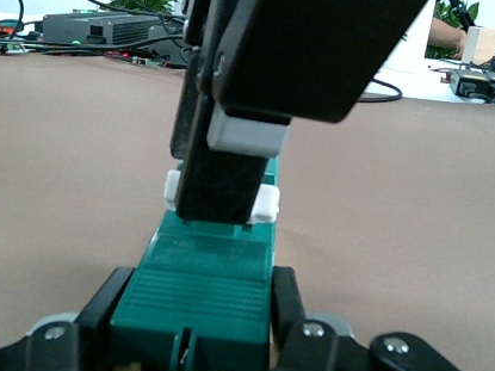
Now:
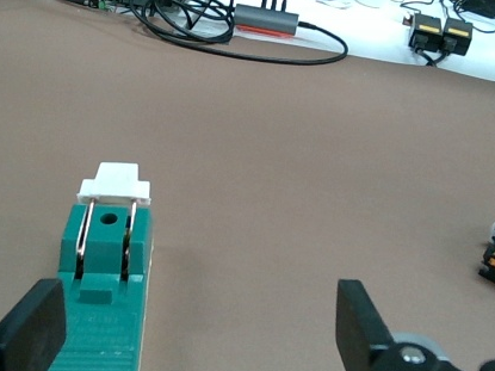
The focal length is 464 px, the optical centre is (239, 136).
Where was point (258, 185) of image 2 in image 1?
[364, 181]
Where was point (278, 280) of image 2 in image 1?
[430, 257]
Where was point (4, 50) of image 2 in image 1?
[62, 89]
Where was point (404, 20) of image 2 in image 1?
[442, 79]
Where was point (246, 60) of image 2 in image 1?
hidden
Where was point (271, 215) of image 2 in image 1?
[391, 204]
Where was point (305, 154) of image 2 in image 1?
[401, 160]
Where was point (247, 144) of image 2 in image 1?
[336, 153]
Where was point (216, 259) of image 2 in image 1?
[349, 238]
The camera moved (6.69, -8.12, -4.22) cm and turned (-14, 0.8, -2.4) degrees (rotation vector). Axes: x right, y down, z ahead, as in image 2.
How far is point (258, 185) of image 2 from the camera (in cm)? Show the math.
In image 1: (364, 181)
Lens distortion: small
Without the rotation = (364, 181) rotated by (14, -0.8, 2.4) degrees = (358, 72)
Disparity in y = 72 - 185 = -113 px
Pixels from centre = 72 - 136 = -64 px
Depth = (focal length * move down - pixels from centre * move ahead) / disparity = (464 * (-8.12) - (-64) * (-4.22)) / (-113) = (-3767.68 - 270.08) / (-113) = -4037.76 / (-113) = 35.7 cm
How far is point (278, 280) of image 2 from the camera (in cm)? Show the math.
In image 1: (430, 257)
Lens distortion: small
Without the rotation = (430, 257) rotated by (14, -0.8, 2.4) degrees = (413, 148)
Disparity in x = 413 - 278 = 135 px
Pixels from centre = 413 - 239 = 174 px
Depth = (focal length * move right - pixels from centre * move ahead) / disparity = (464 * 6.69 - 174 * (-4.22)) / 135 = (3104.16 - (-734.28)) / 135 = 3838.44 / 135 = 28.4 cm
